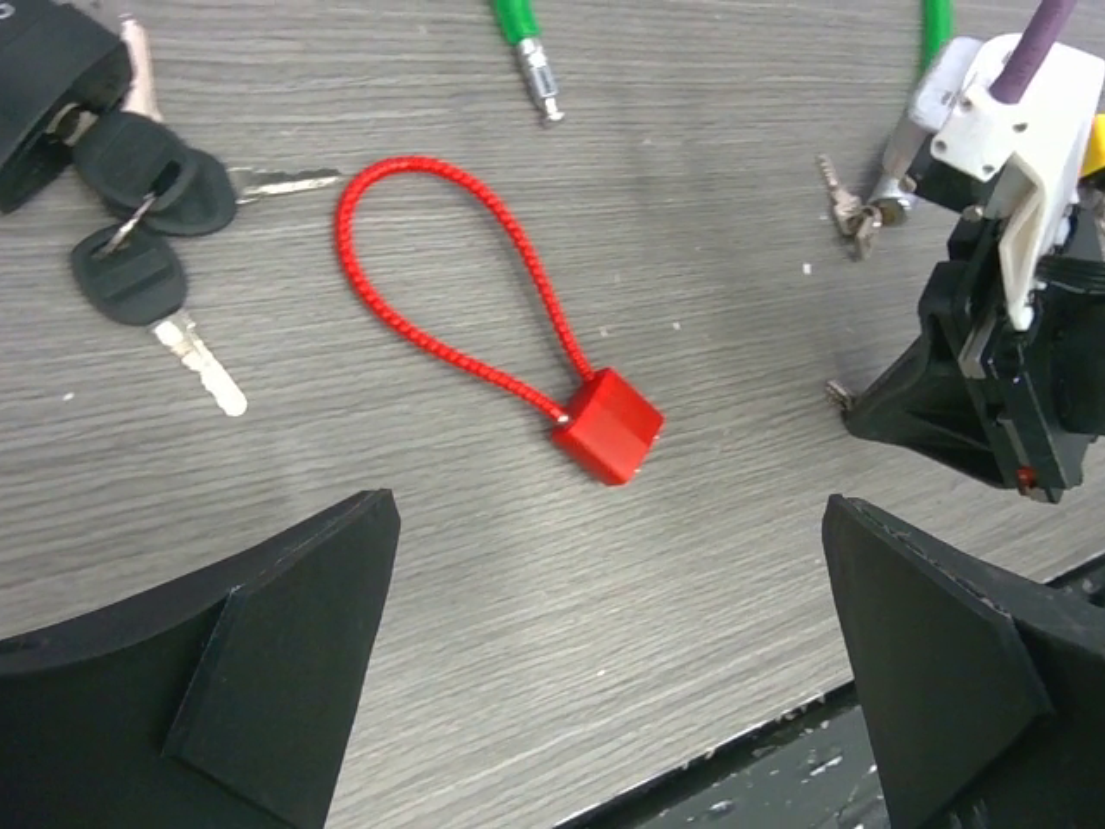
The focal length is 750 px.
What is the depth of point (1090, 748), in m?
0.07
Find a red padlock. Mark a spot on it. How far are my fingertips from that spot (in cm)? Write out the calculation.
Where the fingertips would meet: pixel (605, 508), depth ≈ 14.9 cm
Red padlock: pixel (608, 432), depth ≈ 27.1 cm
Forward = object depth − fingertip depth = 27.1 − 14.9 = 12.2 cm
Right of the fingertips ≈ -0.2 cm
Down from the fingertips ≈ -1.2 cm
Total distance = √(forward² + right² + down²) = √(12.2² + (-0.2)² + (-1.2)²) = 12.3 cm
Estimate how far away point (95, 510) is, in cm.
21.1
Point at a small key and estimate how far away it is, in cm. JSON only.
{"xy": [130, 277], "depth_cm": 21.4}
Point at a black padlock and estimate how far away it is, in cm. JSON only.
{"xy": [4, 64], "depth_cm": 18.7}
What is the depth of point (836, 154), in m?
0.36
